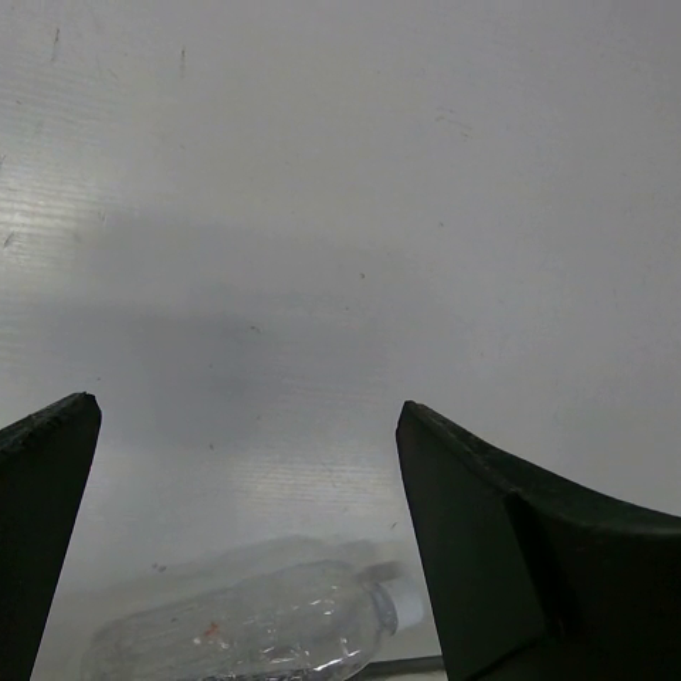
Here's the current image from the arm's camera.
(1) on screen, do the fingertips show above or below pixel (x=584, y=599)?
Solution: above
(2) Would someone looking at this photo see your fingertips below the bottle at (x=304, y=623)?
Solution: no
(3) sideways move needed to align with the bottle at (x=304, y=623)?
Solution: 3.1 centimeters to the right
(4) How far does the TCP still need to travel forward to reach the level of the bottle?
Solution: approximately 1.3 centimeters
